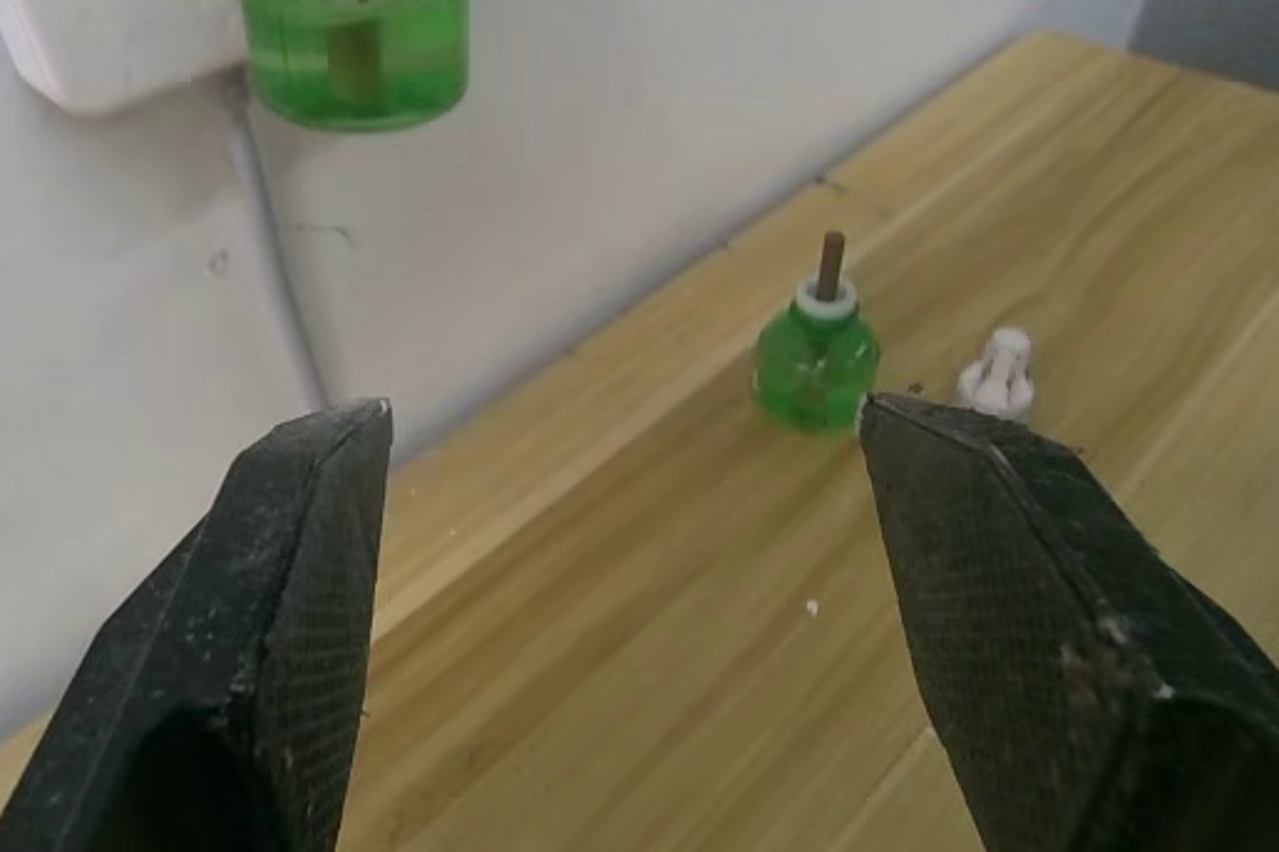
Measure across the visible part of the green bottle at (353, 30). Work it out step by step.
Physical size ≈ 4.2 cm
Endpoints: (247, 32), (468, 28)
Apparent size = √((468 − 247)² + (32 − 28)²) = 221 px
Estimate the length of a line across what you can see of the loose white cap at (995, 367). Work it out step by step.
Physical size ≈ 2.1 cm
Endpoints: (972, 360), (1030, 380)
Apparent size = √((1030 − 972)² + (380 − 360)²) = 61 px
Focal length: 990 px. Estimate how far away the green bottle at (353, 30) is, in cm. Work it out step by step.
Depth = focal length × physical size ÷ apparent size = 990 × 4.2 ÷ 221 = 18.8 cm
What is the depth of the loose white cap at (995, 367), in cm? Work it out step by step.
Depth = focal length × physical size ÷ apparent size = 990 × 2.1 ÷ 61 = 34.1 cm
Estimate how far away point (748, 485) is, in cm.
35.1
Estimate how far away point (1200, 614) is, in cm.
6.2
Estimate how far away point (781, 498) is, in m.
0.346
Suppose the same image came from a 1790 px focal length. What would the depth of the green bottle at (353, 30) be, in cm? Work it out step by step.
Depth = focal length × physical size ÷ apparent size = 1790 × 4.2 ÷ 221 = 34.0 cm
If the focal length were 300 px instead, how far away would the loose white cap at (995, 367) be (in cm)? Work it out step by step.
Depth = focal length × physical size ÷ apparent size = 300 × 2.1 ÷ 61 = 10.3 cm
